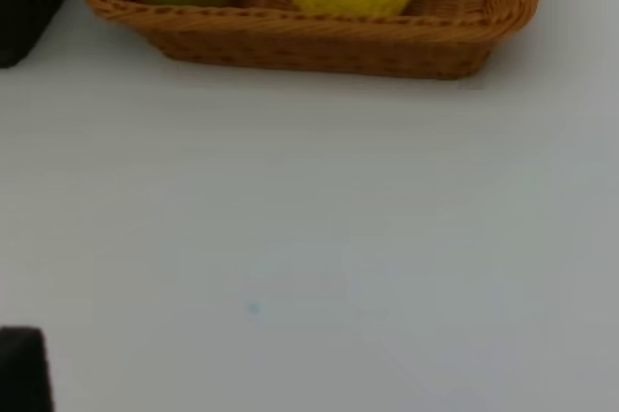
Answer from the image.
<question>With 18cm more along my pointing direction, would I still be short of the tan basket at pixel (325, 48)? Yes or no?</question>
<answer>Yes.</answer>
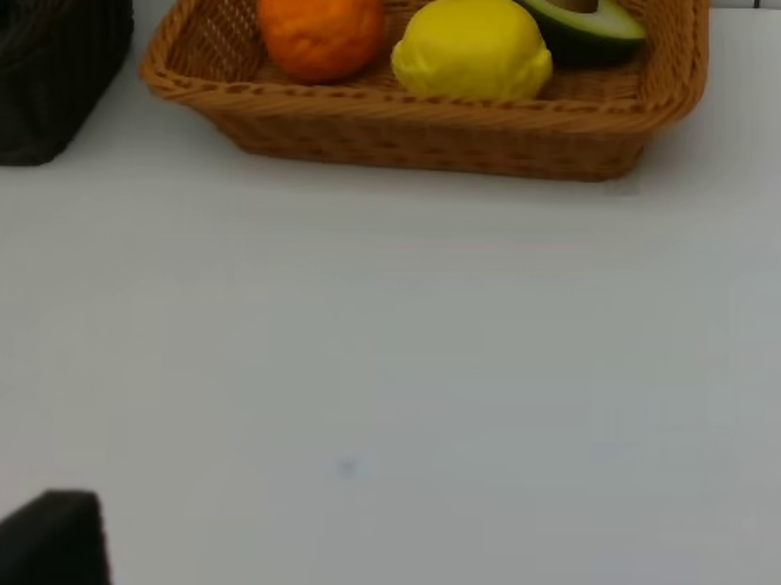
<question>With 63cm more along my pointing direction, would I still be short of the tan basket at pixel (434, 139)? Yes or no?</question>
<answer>No.</answer>
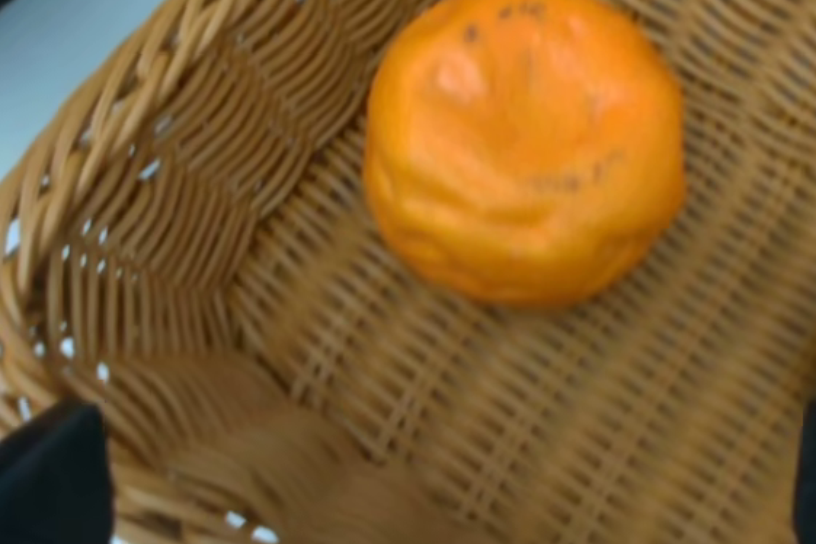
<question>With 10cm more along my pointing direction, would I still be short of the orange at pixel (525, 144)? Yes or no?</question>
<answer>No.</answer>
